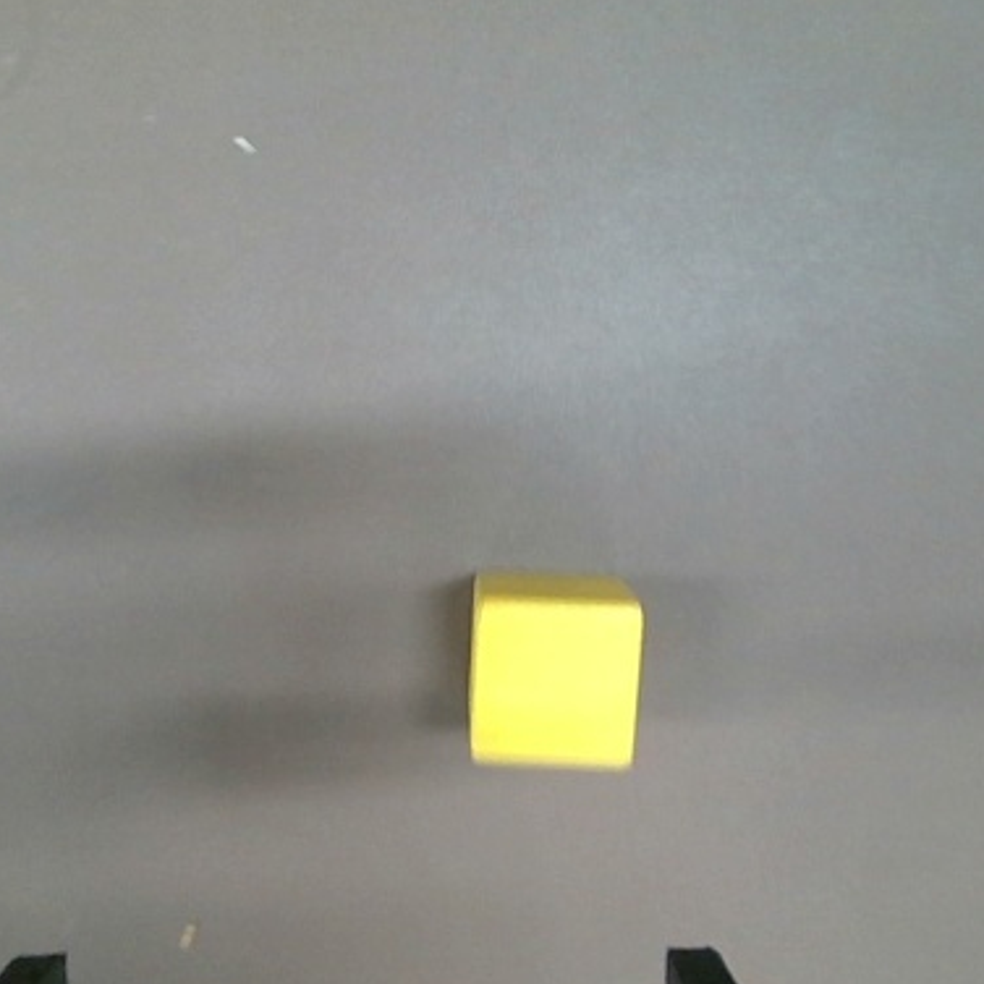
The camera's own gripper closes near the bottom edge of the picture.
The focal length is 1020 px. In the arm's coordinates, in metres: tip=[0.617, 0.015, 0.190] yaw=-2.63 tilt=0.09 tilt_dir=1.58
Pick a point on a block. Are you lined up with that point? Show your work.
Block: at (556, 668)
Going straight down, the gripper lands at: (422, 667)
Gap right in the picture ≈ 0.042 m
Gap up in the picture ≈ 0.013 m
Picture right, in the arm's axes = (cos(yaw), sin(yaw)) = (cos(-2.63), sin(-2.63)) = (-0.872, -0.490)
Picture up, in the arm's axes = (-sin(yaw), cos(yaw)) = (0.490, -0.872)
Move = gap right × picture right + gap up × picture up = 0.042 × (-0.872, -0.490) + 0.013 × (0.490, -0.872) = (-0.030, -0.032) m
Target = tip + move = (0.617, 0.015) + (-0.030, -0.032) = (0.587, -0.017) m
Length of the move = √((-0.030)² + (-0.032)²) = 0.044 m
Lined up (within 0.02 m)? 0.044 ≥ 0.02, so no
